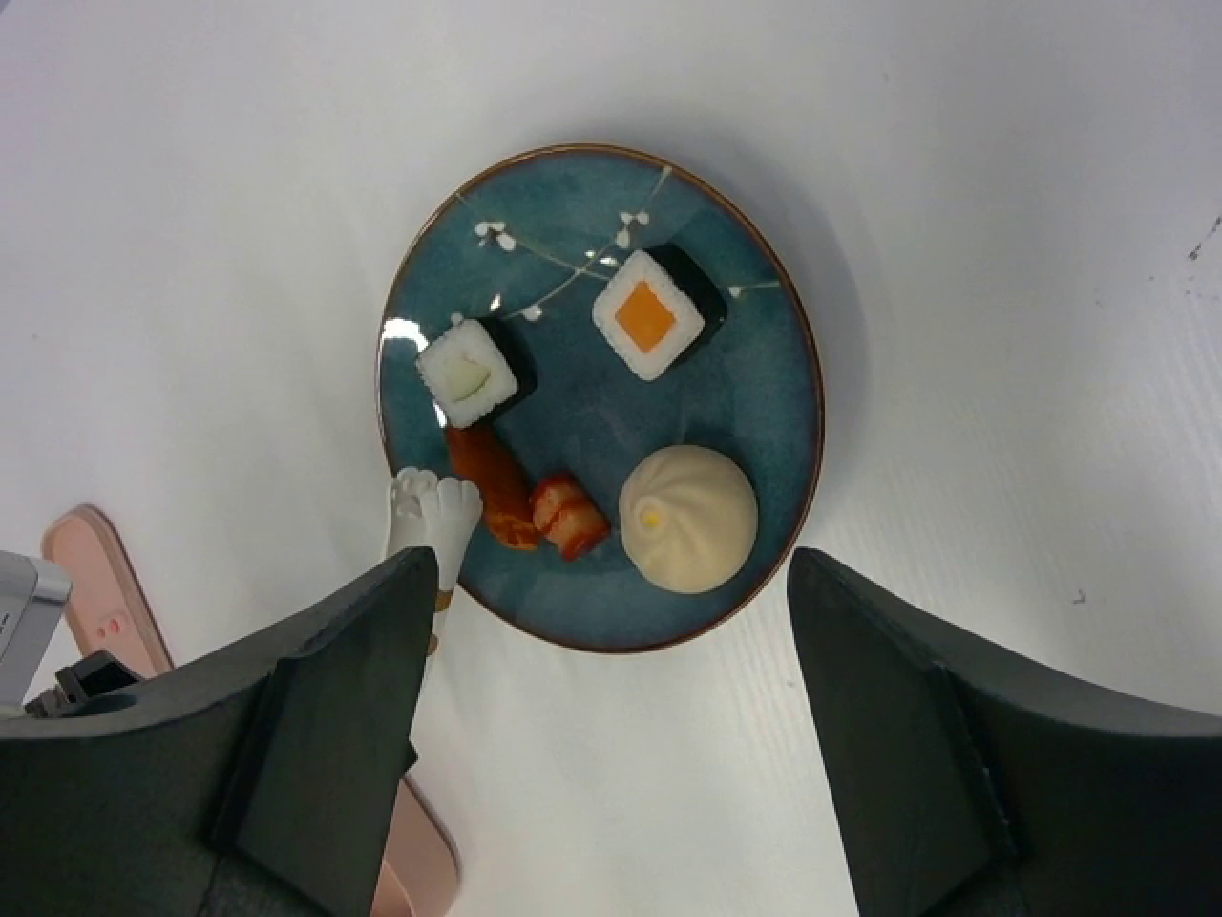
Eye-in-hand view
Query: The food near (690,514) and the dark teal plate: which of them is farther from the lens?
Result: dark teal plate
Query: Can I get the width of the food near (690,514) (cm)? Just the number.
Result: 5.3
